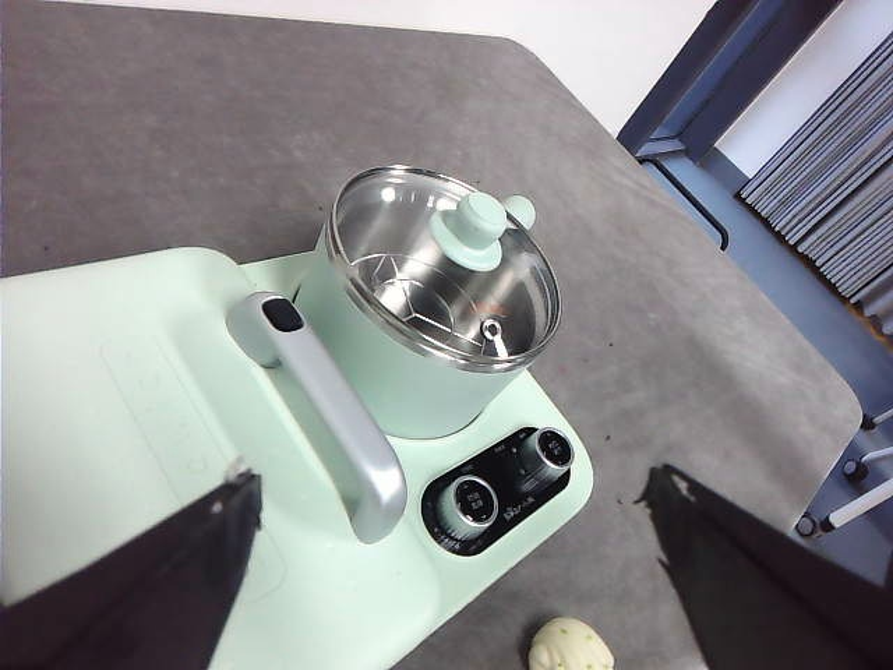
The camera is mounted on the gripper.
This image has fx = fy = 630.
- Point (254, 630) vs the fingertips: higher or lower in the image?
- lower
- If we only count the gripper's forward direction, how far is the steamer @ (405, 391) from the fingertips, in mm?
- about 226 millimetres
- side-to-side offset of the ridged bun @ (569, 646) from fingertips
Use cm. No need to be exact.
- right 7 centimetres
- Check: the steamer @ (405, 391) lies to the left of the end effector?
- yes
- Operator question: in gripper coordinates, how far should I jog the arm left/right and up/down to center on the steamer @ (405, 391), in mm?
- left 31 millimetres, down 87 millimetres
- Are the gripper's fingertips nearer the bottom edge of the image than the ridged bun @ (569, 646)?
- no
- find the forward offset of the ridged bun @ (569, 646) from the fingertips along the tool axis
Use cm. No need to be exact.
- about 20 centimetres
